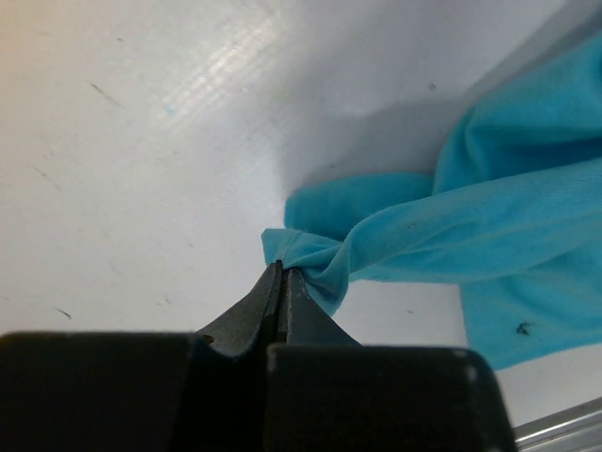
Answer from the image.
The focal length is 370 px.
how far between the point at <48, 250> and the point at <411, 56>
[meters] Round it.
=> 0.24m
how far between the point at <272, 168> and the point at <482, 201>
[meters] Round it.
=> 0.10m
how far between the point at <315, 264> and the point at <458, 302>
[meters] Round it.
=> 0.14m
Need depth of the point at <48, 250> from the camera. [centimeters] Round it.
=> 23cm
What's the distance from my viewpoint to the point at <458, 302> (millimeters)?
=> 239mm
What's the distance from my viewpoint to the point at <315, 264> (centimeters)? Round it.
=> 15cm
